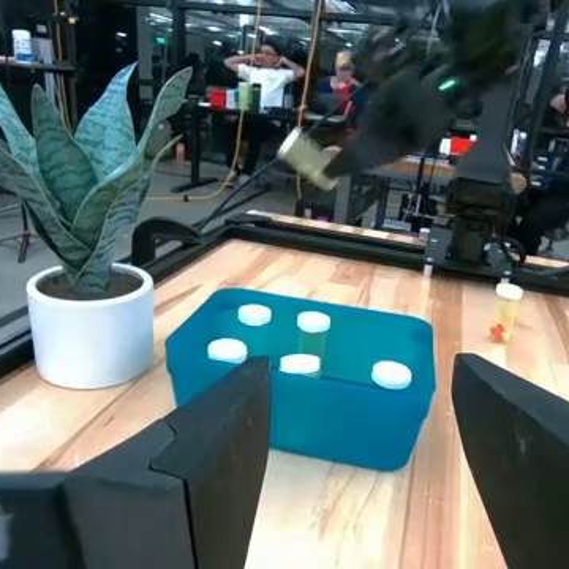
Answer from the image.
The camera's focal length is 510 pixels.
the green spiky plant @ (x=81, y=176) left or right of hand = Left
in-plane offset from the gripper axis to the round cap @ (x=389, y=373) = Right by 4 centimetres and down by 12 centimetres
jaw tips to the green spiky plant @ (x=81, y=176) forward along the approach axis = 29 centimetres
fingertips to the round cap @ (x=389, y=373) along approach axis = 22 centimetres
